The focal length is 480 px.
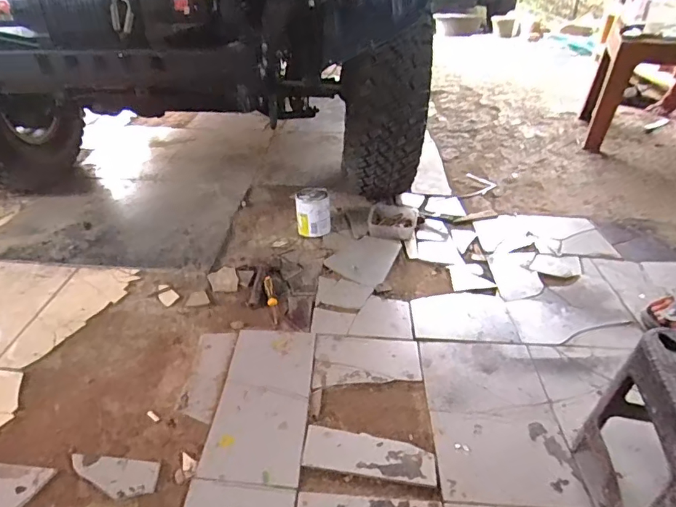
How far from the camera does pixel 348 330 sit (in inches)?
46.80

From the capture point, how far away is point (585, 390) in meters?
1.052

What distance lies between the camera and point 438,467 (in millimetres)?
897

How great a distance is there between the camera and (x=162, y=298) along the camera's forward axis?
4.145 ft

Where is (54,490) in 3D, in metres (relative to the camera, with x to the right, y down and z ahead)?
(-0.502, 0.420, 0.807)

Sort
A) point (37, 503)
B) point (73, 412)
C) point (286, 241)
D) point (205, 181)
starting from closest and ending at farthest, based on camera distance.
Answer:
1. point (37, 503)
2. point (73, 412)
3. point (286, 241)
4. point (205, 181)

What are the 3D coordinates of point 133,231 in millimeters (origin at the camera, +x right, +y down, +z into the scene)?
(-687, -73, 1553)

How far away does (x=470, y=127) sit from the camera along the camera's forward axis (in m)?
2.414

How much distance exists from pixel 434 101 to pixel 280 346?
2.114 meters

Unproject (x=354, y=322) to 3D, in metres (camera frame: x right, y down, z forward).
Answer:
(0.040, 0.174, 1.216)

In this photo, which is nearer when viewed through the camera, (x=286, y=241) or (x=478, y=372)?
(x=478, y=372)

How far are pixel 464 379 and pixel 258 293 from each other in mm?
556

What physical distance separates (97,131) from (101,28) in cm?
146.7

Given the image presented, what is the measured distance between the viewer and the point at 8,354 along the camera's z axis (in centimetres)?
107.8

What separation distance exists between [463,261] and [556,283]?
25.3 cm

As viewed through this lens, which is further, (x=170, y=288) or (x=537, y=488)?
(x=170, y=288)

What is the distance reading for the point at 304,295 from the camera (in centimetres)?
128.9

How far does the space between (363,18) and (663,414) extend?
1.135 m

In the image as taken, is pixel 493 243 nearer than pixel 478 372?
No

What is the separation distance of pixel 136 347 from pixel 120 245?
1.626 feet

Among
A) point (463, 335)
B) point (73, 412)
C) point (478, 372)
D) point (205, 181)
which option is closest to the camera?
point (73, 412)

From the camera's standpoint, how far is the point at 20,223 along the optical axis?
1.554 meters

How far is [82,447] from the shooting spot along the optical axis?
2.919 ft
